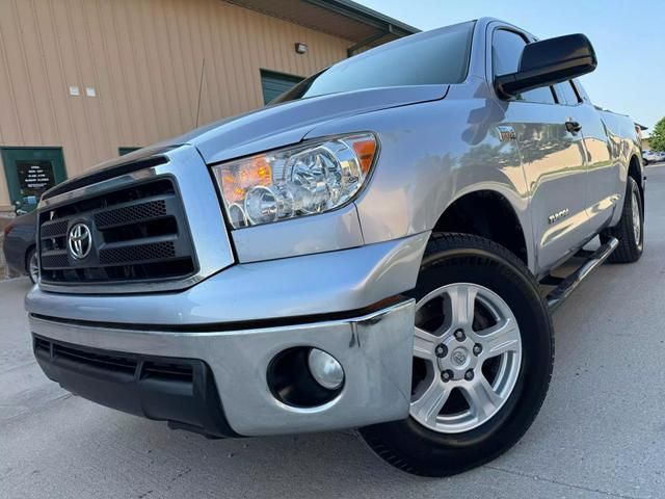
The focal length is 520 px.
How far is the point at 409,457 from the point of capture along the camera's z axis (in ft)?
5.71

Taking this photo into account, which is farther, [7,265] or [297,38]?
[297,38]

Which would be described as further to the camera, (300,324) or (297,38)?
(297,38)

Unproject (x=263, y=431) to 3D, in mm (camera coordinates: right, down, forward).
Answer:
(-208, 549, 1552)

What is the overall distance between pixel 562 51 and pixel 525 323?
1.27 meters

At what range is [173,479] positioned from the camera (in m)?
2.09

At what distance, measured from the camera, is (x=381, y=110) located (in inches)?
71.5

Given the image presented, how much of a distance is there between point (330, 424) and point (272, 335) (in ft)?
1.09

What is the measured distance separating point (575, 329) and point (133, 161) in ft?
9.43

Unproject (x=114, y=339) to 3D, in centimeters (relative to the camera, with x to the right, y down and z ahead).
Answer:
(-71, 29, 169)

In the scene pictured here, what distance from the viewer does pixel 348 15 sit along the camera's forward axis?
43.9 feet

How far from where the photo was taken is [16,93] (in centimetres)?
913

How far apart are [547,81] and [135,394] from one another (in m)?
2.17

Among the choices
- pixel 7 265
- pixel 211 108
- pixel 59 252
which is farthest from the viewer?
pixel 211 108

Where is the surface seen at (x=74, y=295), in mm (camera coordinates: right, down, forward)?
(-982, 176, 1961)

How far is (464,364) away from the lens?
190 centimetres

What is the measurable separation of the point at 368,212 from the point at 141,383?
893 mm

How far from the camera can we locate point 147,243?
169 centimetres

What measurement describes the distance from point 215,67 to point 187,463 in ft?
36.6

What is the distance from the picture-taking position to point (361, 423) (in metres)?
1.54

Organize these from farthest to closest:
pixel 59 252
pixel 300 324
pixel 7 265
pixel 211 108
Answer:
1. pixel 211 108
2. pixel 7 265
3. pixel 59 252
4. pixel 300 324

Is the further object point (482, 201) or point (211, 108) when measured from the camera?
point (211, 108)

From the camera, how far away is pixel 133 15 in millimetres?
10531
